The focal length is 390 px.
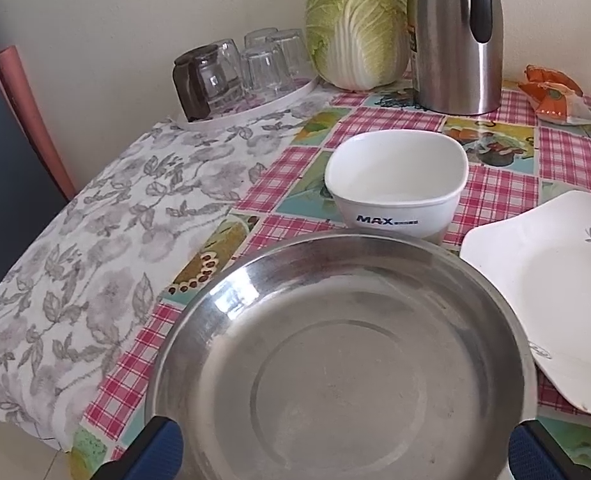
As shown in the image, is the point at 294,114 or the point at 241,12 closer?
the point at 294,114

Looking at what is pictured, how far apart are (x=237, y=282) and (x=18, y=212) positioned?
50.72 inches

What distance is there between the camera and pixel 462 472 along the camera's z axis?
0.563 ft

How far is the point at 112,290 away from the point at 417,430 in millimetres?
311

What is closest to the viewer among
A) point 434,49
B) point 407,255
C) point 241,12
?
point 407,255

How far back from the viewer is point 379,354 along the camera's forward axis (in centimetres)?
24.5

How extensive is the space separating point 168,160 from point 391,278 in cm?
39.9

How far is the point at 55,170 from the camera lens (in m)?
1.351

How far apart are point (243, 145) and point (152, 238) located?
0.184 meters

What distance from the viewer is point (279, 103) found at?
57.8 cm

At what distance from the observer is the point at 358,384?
0.233 meters

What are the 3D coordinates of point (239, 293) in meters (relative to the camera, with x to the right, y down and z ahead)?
(-0.041, 0.039, 0.288)

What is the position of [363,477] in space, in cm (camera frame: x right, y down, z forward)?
(3.6, 13.1, 18.8)

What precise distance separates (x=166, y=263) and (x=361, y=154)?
21.0cm

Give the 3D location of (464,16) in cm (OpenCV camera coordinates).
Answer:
(18.7, -27.7, 38.5)

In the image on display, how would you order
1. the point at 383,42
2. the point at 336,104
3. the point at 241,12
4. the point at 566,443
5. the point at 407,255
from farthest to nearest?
the point at 241,12, the point at 336,104, the point at 383,42, the point at 407,255, the point at 566,443

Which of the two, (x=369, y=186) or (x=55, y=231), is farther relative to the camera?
(x=55, y=231)

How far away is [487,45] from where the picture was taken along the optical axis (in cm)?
40.5

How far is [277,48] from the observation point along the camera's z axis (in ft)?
1.819

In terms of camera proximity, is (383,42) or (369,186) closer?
(369,186)

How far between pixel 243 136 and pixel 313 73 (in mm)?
196

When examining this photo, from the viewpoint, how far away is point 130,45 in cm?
86.5

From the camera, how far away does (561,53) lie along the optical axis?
48.3cm
